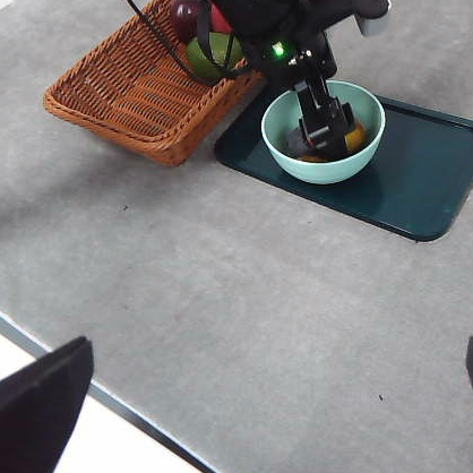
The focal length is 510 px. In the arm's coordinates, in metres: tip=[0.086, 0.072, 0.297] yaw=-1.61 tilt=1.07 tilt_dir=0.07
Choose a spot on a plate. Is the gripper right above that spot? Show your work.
Plate: pixel (429, 174)
Spot straight below the gripper: below the picture
Offset right in the picture ≈ 0.102 m
Offset up in the picture ≈ 0.311 m
Picture right, in the arm's axes = (cos(yaw), sin(yaw)) = (cos(-1.61), sin(-1.61)) = (-0.039, -0.999)
Picture up, in the arm's axes = (-sin(yaw), cos(yaw)) = (0.999, -0.039)
Move = offset right × picture right + offset up × picture up = 0.102 × (-0.039, -0.999) + 0.311 × (0.999, -0.039) = (0.307, -0.114) m
Goal = tip + move = (0.086, 0.072) + (0.307, -0.114) = (0.393, -0.042) m
Length of the move = √(0.307² + (-0.114)²) = 0.327 m
Lined up (within 0.02 m)? 0.327 ≥ 0.02, so no
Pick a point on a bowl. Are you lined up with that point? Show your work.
Bowl: pixel (275, 135)
Spot straight below the gripper: below the picture
Offset right in the picture ≈ -0.047 m
Offset up in the picture ≈ 0.344 m
Picture right, in the arm's axes = (cos(yaw), sin(yaw)) = (cos(-1.61), sin(-1.61)) = (-0.039, -0.999)
Picture up, in the arm's axes = (-sin(yaw), cos(yaw)) = (0.999, -0.039)
Move = offset right × picture right + offset up × picture up = -0.047 × (-0.039, -0.999) + 0.344 × (0.999, -0.039) = (0.345, 0.034) m
Goal = tip + move = (0.086, 0.072) + (0.345, 0.034) = (0.431, 0.106) m
Length of the move = √(0.345² + 0.034²) = 0.347 m
Lined up (within 0.02 m)? 0.347 ≥ 0.02, so no
